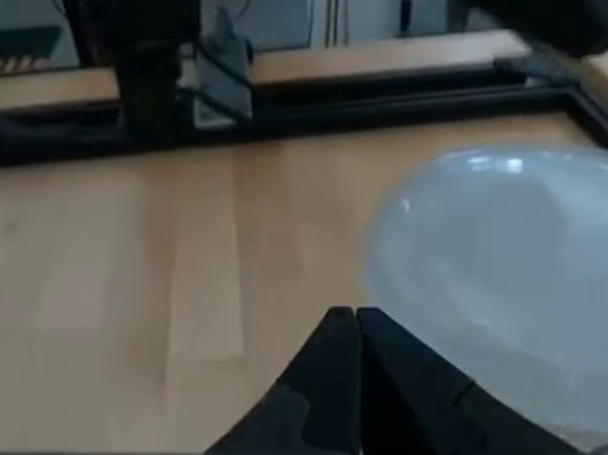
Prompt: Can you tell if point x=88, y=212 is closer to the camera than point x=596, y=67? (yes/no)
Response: Yes.

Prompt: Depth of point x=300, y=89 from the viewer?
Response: In this image, the depth of point x=300, y=89 is roughly 545 millimeters.

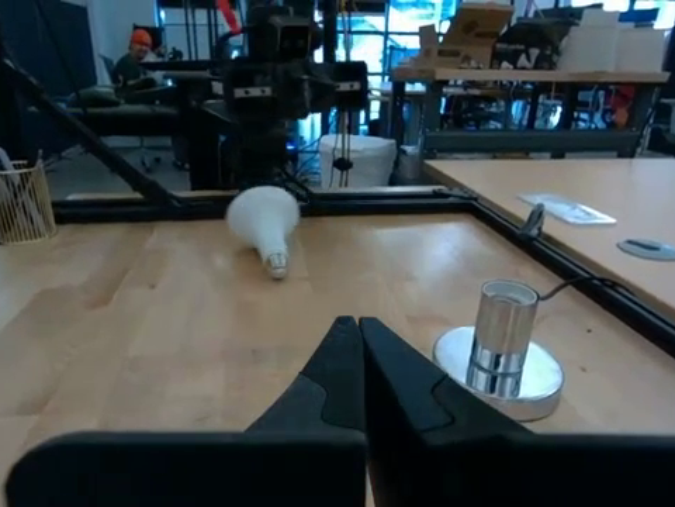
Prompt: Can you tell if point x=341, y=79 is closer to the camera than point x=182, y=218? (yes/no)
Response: Yes.

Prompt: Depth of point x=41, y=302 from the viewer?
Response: In this image, the depth of point x=41, y=302 is roughly 464 millimeters.

